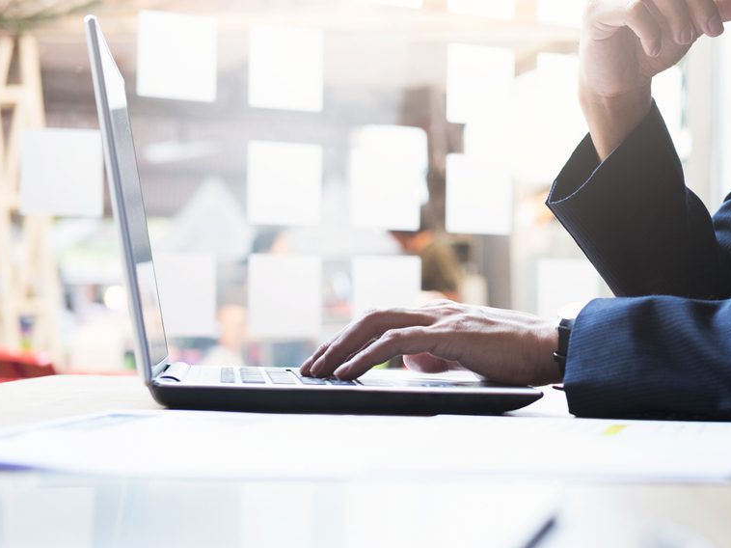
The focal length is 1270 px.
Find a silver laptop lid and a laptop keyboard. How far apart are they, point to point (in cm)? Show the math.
Silver laptop lid: at (129, 205), depth ≈ 79.7 cm
Laptop keyboard: at (275, 377), depth ≈ 83.9 cm
Difference in the image plane ≈ 14.1 cm
Depth difference = 83.9 - 79.7 = 4.2 cm
Distance = √(difference in the image plane² + depth difference²) = √(14.1² + 4.2²) = 14.7 cm
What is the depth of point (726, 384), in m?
0.731
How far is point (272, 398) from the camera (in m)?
0.748
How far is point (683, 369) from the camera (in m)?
0.743
